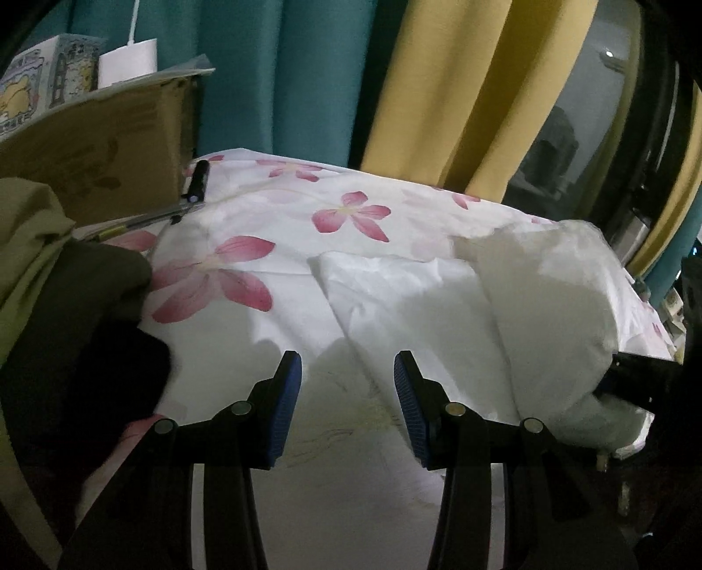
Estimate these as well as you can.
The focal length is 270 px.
Q1. Range to the surface at x=448, y=318? Tell me briefly.
A1. The depth of the surface at x=448, y=318 is 19.9 cm.

Q2. What's the depth to the surface at x=127, y=190? Use a full sentence.
A2. From where the picture was taken, the surface at x=127, y=190 is about 17.7 cm away.

Q3. The surface at x=474, y=115 is how far from the camera? Use a full sentence.
A3. From the lens, the surface at x=474, y=115 is about 34.9 cm away.

Q4. Estimate the distance from the camera to the surface at x=211, y=325. Tell me briefly.
A4. The surface at x=211, y=325 sits 14.9 cm from the camera.

Q5. How far off is the surface at x=484, y=169 from whoever took this picture? Use a full sentence.
A5. From where the picture was taken, the surface at x=484, y=169 is about 37.4 cm away.

